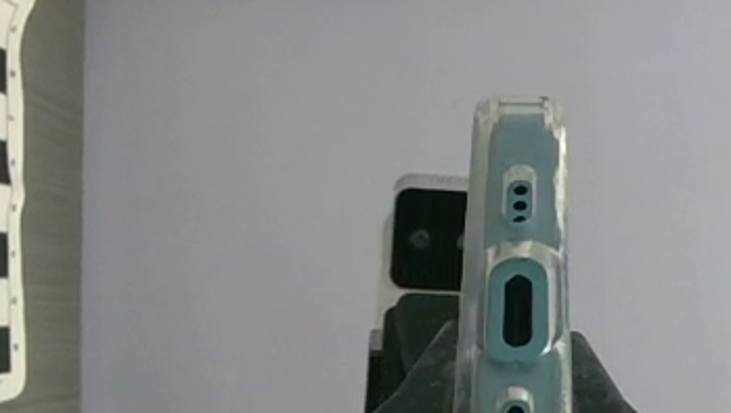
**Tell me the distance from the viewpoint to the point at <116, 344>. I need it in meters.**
0.92 m

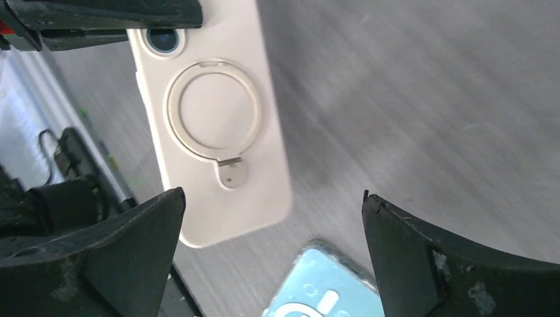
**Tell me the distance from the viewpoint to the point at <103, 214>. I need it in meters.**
0.36 m

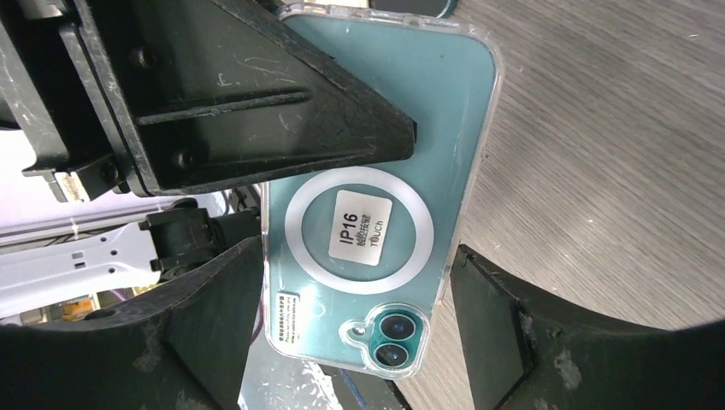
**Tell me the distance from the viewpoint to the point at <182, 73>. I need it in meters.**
0.11 m

